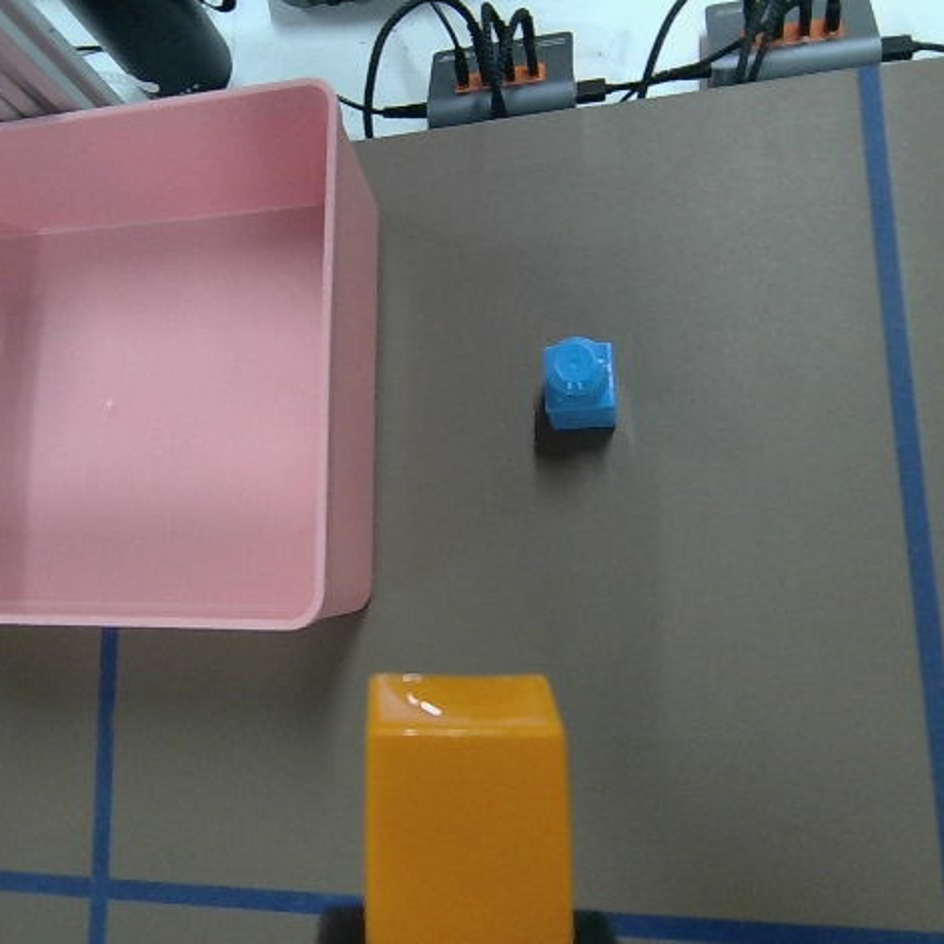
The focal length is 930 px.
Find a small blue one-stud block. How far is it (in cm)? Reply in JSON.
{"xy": [580, 387], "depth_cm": 40.8}
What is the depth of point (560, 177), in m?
0.487
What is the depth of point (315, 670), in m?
0.464
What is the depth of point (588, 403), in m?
0.418
